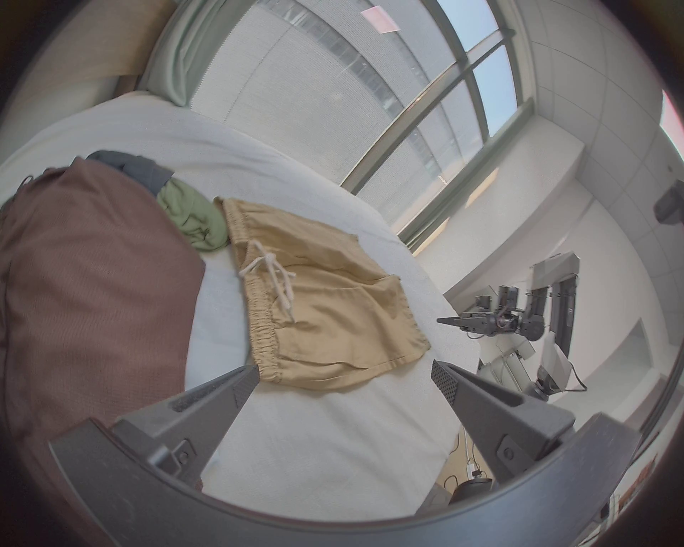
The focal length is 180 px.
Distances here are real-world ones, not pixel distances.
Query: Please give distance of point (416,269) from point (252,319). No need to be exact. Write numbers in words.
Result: one thousand thirty-five millimetres
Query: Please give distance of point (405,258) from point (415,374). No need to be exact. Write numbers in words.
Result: eight hundred two millimetres
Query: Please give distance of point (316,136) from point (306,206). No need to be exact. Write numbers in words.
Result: eight hundred ninety-nine millimetres
